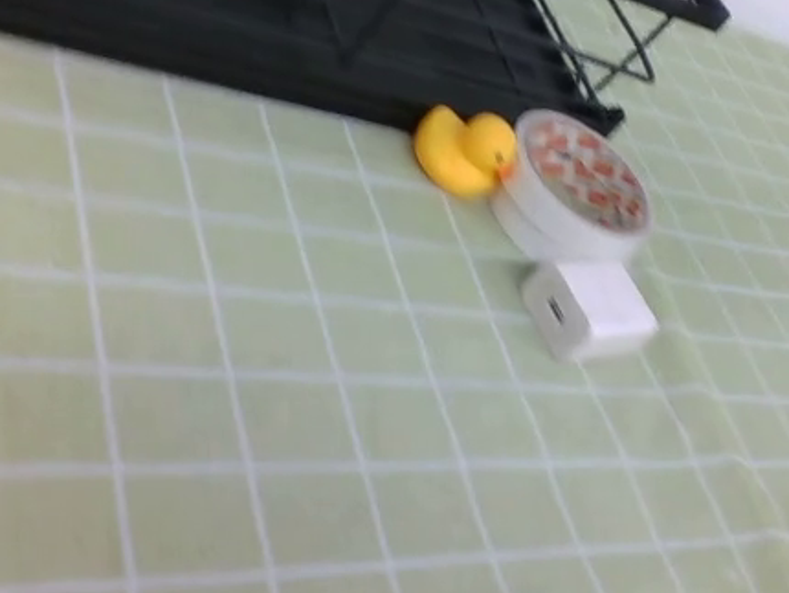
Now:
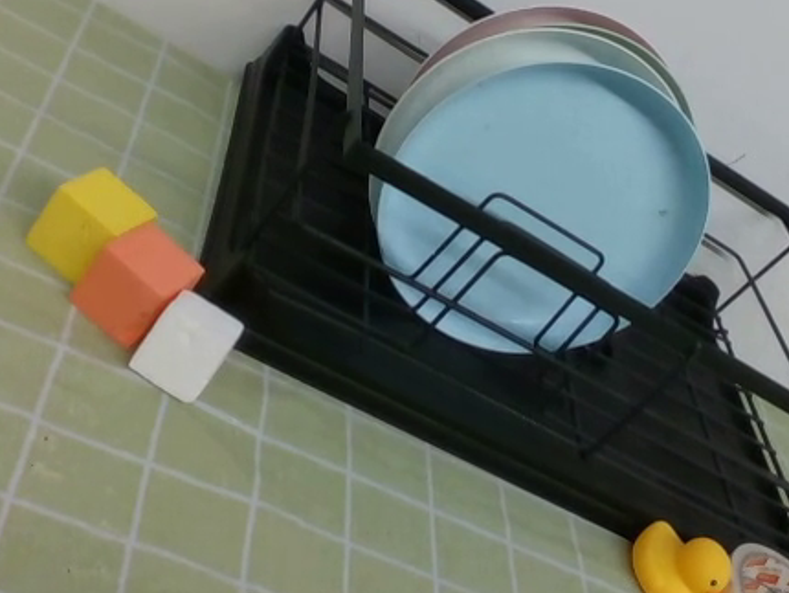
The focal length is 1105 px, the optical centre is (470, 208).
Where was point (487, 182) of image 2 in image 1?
out of view
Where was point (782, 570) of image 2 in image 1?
[569, 130]
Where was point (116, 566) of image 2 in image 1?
out of view
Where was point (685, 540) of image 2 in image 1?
[466, 120]
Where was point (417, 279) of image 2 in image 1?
out of view
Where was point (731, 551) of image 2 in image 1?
[514, 122]
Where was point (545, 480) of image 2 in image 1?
[308, 90]
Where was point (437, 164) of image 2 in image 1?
out of view
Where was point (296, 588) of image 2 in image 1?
[21, 256]
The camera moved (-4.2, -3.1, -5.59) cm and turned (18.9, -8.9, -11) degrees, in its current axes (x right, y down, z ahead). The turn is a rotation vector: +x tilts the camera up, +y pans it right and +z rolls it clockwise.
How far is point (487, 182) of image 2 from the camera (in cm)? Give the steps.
Same point in image 1: out of view, so can't triangulate
Depth: about 65.6 cm
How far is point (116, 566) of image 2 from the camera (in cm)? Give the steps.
Same point in image 1: out of view, so can't triangulate
Depth: about 41.9 cm
